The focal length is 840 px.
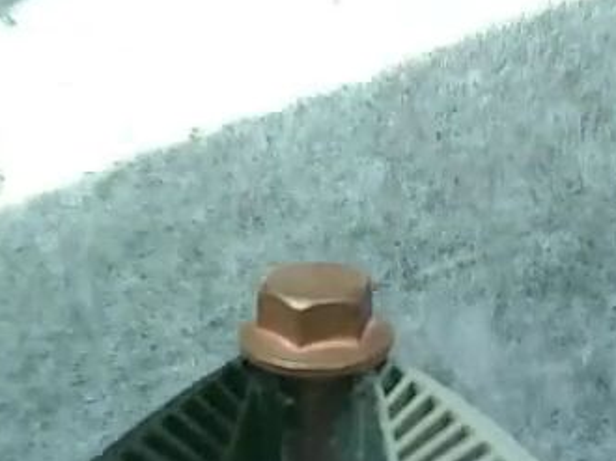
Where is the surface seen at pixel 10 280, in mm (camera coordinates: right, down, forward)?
(-91, 15, 262)

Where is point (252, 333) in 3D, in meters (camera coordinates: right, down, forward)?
(-0.008, 0.014, 0.119)

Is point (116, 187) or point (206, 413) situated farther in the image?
point (116, 187)

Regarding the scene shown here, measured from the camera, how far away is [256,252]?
0.247 meters

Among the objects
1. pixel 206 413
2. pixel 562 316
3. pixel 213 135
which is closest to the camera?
pixel 206 413

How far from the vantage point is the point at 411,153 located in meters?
0.240

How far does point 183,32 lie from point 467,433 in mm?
185

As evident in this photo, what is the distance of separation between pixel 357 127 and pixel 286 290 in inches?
5.30

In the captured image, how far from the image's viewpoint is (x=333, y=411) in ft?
0.381

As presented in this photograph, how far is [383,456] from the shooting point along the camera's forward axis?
0.102m

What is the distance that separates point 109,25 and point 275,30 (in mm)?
52

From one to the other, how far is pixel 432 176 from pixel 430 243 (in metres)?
0.019

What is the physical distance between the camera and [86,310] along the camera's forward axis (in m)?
0.256

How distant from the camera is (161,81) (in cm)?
25.6

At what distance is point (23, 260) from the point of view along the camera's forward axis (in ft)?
0.857

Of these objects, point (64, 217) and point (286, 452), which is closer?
point (286, 452)

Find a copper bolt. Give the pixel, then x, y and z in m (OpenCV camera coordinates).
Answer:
[314,321], at (0.001, 0.012, 0.112)

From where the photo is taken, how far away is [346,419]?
116 millimetres
